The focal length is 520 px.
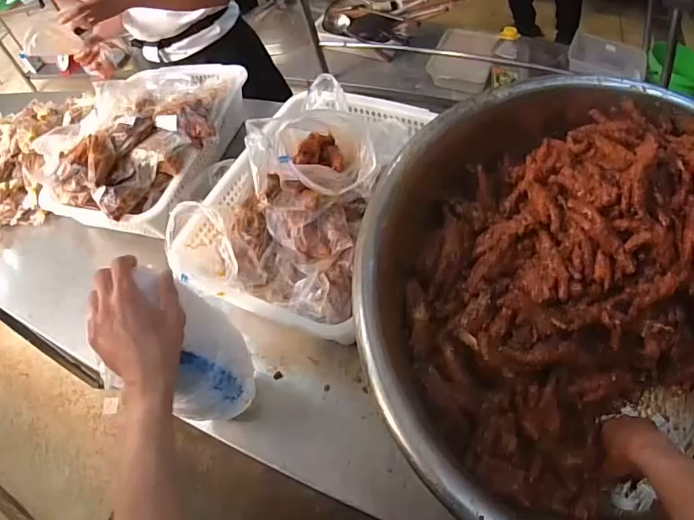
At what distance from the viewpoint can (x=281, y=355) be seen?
78.2 cm

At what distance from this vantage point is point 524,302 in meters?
0.620

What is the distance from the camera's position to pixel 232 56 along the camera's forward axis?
4.258 ft

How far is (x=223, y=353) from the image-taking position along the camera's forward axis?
594 millimetres

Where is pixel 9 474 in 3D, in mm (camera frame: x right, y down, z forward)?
(-1312, 856, 1603)

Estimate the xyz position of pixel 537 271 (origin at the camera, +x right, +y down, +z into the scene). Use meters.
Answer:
(0.245, 0.012, 0.631)

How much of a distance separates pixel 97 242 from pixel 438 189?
2.427 ft

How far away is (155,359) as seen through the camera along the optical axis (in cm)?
44.8

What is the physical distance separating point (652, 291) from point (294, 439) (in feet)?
1.718

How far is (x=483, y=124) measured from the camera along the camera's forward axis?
0.723m

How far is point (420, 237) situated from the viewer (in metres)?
0.690

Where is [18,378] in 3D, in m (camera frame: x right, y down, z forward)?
(-1.378, 0.500, 1.833)

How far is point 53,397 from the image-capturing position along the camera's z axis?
1.758 metres

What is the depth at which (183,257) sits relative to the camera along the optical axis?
0.734 metres
